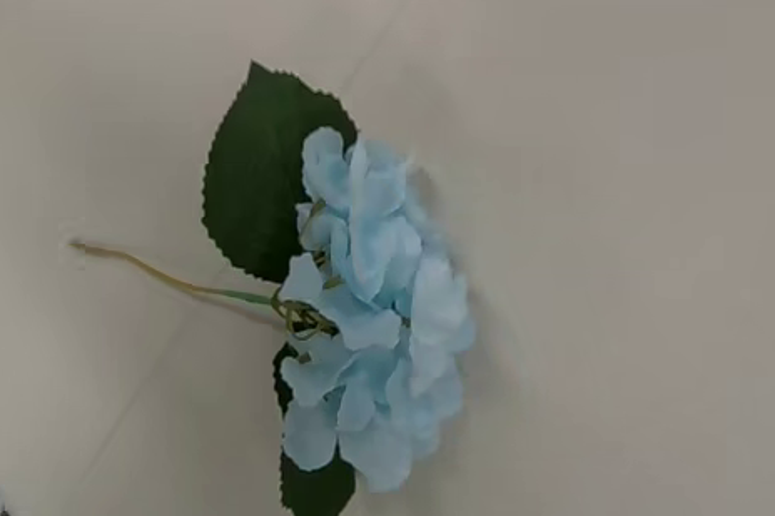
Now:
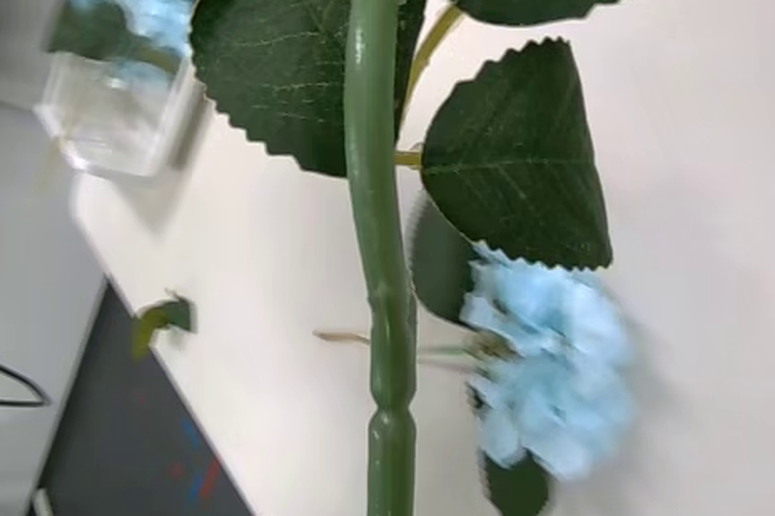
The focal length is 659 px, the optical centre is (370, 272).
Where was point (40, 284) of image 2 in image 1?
out of view
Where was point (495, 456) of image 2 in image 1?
[298, 459]
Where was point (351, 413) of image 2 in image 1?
[112, 351]
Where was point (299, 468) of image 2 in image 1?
[39, 409]
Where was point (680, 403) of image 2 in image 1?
[515, 398]
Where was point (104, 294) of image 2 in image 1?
out of view
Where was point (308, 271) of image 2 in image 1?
[67, 160]
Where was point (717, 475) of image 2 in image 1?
[543, 482]
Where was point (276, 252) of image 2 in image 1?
[24, 127]
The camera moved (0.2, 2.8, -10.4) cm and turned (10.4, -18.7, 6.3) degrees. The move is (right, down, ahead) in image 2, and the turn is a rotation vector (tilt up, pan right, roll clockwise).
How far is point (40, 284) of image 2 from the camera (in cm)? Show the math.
Match in image 1: out of view, so can't triangulate
Depth by eye ≈ 281.8 cm
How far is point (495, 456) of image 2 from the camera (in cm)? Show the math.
Match in image 1: (298, 459)
Lens distortion: small
Without the rotation = (298, 459) rotated by (-10.4, 18.7, -6.3) degrees = (549, 599)
Disparity in y = 599 - 456 = 143 px
Pixels from centre = 599 - 272 = 327 px
Depth = (focal length · move down - pixels from centre · move ahead) / disparity = (659 · 2.8 - 327 · (-10.4)) / 143 = (1845.2 - (-3400.8)) / 143 = 5246 / 143 = 36.7 cm
